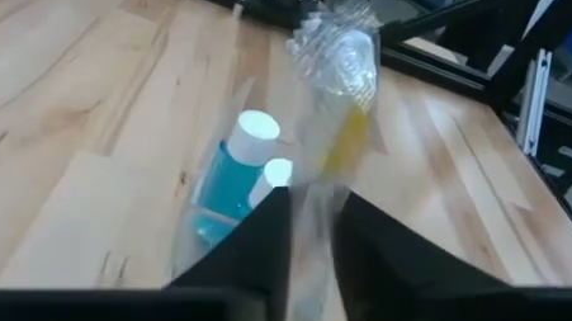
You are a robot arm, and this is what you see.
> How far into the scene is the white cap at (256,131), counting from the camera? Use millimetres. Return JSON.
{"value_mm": 210}
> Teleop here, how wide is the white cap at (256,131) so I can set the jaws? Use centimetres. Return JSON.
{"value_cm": 2.4}
